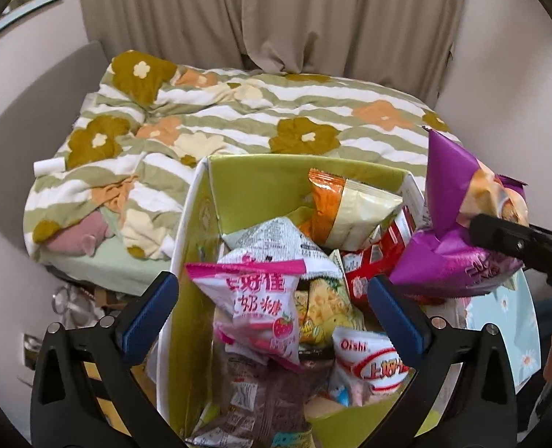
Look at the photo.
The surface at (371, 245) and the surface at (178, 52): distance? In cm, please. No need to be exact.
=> About 119 centimetres.
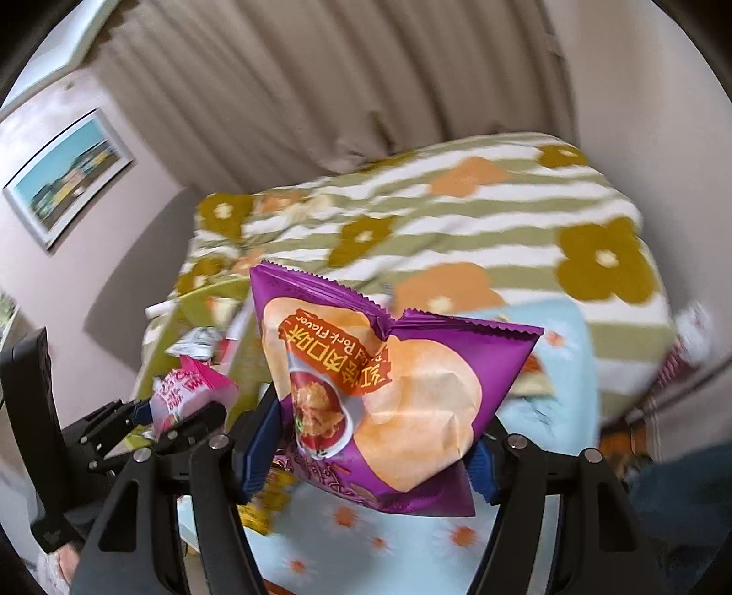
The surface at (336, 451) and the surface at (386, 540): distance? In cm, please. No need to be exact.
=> About 22 centimetres.
